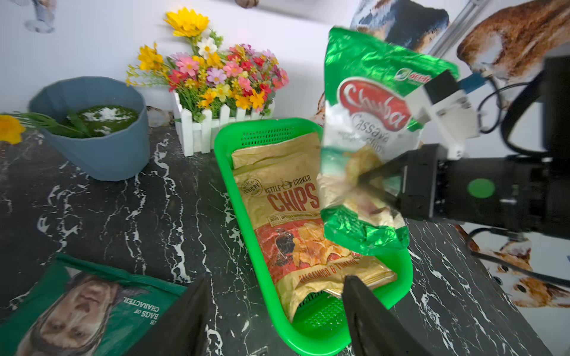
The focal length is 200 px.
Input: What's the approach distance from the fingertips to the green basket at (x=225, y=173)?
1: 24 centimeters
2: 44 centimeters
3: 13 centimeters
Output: 1
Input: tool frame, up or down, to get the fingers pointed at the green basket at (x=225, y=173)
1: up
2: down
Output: 2
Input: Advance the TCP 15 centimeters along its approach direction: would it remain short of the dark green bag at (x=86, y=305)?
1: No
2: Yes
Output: 1
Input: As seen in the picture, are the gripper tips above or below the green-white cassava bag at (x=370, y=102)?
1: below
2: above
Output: 1
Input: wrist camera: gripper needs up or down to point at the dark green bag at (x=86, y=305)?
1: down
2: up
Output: 1
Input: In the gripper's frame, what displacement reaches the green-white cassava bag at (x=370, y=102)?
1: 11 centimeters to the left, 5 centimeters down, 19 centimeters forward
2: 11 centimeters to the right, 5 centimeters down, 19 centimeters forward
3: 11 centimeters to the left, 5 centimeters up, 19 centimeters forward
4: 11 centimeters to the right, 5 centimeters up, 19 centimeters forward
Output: 4
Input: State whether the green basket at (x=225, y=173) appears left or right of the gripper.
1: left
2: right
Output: 1
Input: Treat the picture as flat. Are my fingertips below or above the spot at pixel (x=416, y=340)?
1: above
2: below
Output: 1
